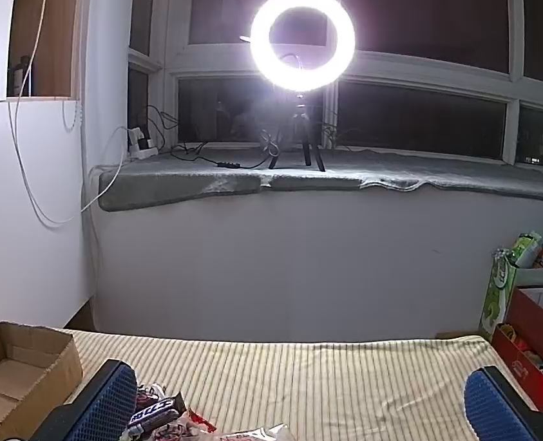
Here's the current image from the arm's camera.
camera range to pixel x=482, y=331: 1.008 m.
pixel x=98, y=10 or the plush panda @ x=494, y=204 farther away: No plush panda in view.
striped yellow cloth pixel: x=391, y=425
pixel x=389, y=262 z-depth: 0.982 m.
